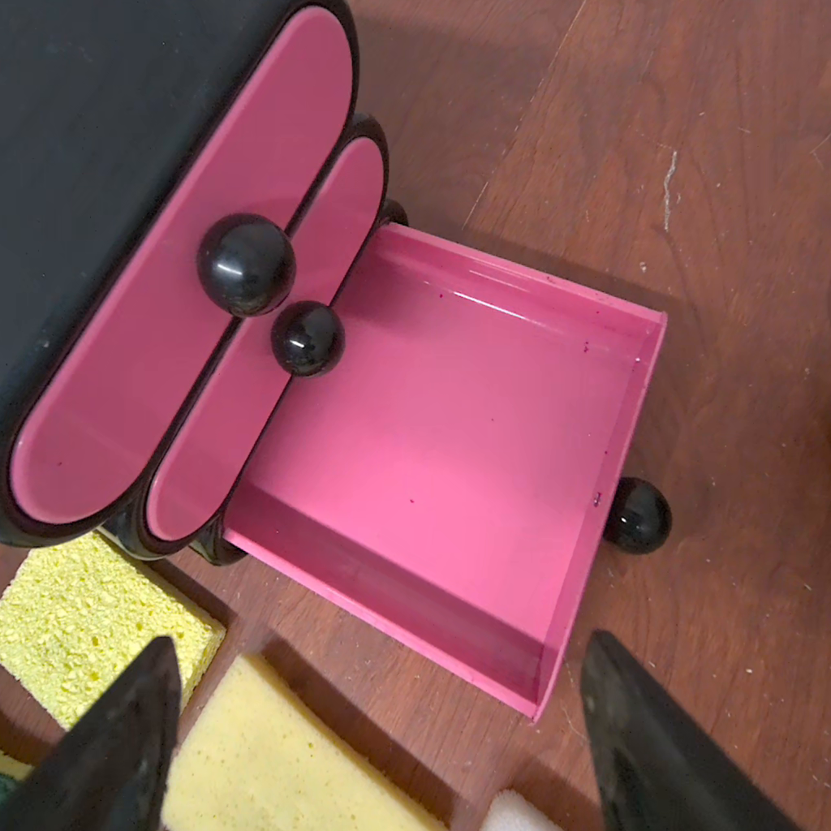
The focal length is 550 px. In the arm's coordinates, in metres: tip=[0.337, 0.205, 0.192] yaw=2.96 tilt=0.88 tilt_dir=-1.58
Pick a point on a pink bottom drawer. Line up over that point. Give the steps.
Pink bottom drawer: at (434, 471)
Spot straight below the gripper: (459, 631)
Offset right in the image ≈ -0.010 m
Offset up in the image ≈ 0.069 m
Image right, in the arm's axes = (cos(yaw), sin(yaw)) = (cos(2.96), sin(2.96)) = (-0.984, 0.181)
Image up, in the arm's axes = (-sin(yaw), cos(yaw)) = (-0.181, -0.984)
Move = offset right × image right + offset up × image up = -0.010 × (-0.984, 0.181) + 0.069 × (-0.181, -0.984) = (-0.003, -0.070) m
New position = tip + move = (0.337, 0.205) + (-0.003, -0.070) = (0.334, 0.135) m
Length of the move = √((-0.003)² + (-0.070)²) = 0.070 m
Lined up to begin with (within 0.02 m)? 0.070 ≥ 0.02, so no
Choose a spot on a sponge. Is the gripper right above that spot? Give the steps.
Sponge: at (82, 609)
Spot straight below the gripper: (459, 631)
Offset right in the image ≈ -0.197 m
Offset up in the image ≈ 0.005 m
Image right, in the arm's axes = (cos(yaw), sin(yaw)) = (cos(2.96), sin(2.96)) = (-0.984, 0.181)
Image up, in the arm's axes = (-sin(yaw), cos(yaw)) = (-0.181, -0.984)
Move = offset right × image right + offset up × image up = -0.197 × (-0.984, 0.181) + 0.005 × (-0.181, -0.984) = (0.193, -0.041) m
New position = tip + move = (0.337, 0.205) + (0.193, -0.041) = (0.530, 0.164) m
Length of the move = √(0.193² + (-0.041)²) = 0.197 m
Lined up (within 0.02 m)? 0.197 ≥ 0.02, so no
